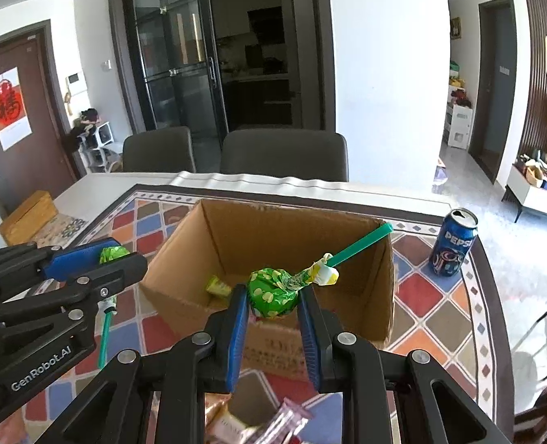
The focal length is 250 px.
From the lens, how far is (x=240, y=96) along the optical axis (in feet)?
10.439

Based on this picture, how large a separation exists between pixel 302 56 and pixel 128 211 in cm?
125.5

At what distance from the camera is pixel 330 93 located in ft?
3.717

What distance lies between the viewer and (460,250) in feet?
0.996

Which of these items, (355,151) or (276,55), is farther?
(276,55)

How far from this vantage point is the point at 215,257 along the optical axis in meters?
0.369

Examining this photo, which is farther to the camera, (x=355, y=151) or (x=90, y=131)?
(x=90, y=131)

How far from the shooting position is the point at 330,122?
4.040 ft

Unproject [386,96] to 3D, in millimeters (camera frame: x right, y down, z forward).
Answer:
(563, -625, 1049)

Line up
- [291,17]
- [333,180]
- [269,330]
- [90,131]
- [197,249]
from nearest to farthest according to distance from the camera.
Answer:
[269,330], [197,249], [333,180], [291,17], [90,131]

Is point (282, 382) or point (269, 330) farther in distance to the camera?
point (282, 382)

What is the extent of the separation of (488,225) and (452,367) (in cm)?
187.7

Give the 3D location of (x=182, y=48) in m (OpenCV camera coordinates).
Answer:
(-0.606, -1.159, 1.303)

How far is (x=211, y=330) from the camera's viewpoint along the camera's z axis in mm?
83

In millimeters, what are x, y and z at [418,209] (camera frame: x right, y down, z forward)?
(332, -29, 506)

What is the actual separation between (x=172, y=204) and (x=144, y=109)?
1.538 metres

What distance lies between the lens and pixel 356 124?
119.3cm

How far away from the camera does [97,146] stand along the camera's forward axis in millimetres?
1658

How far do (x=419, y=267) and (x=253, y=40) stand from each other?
357.3 centimetres

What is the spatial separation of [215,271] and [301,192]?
0.314m

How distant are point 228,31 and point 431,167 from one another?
10.583 ft

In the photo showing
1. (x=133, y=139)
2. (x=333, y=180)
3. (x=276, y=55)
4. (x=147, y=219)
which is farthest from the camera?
(x=276, y=55)

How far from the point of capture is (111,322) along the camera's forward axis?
33.7cm
